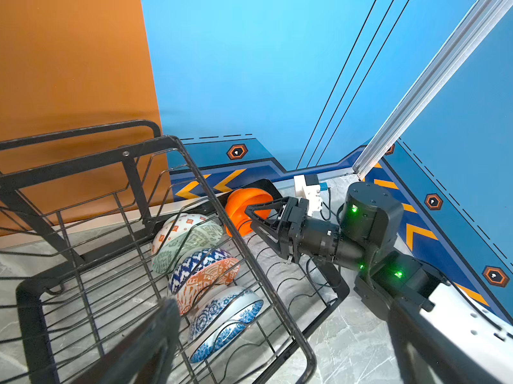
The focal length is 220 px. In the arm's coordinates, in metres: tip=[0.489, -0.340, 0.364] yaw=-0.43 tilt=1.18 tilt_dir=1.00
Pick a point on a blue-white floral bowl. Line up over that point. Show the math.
Blue-white floral bowl: at (225, 316)
Spot straight below the gripper: (217, 363)
Error right in the image ≈ -0.007 m, ignoring height (the point only appears right of the landing spot because of the viewpoint)
Error up in the image ≈ 0.040 m
Image right, in the arm's axes = (cos(yaw), sin(yaw)) = (cos(-0.43), sin(-0.43)) = (0.909, -0.417)
Image up, in the arm's axes = (-sin(yaw), cos(yaw)) = (0.417, 0.909)
Move = error right × image right + error up × image up = -0.007 × (0.909, -0.417) + 0.040 × (0.417, 0.909) = (0.010, 0.039) m
Goal = tip + move = (0.489, -0.340) + (0.010, 0.039) = (0.499, -0.301) m
Distance to move = √(0.010² + 0.039²) = 0.040 m
Lined up to begin with (within 0.02 m)? 0.040 ≥ 0.02, so no
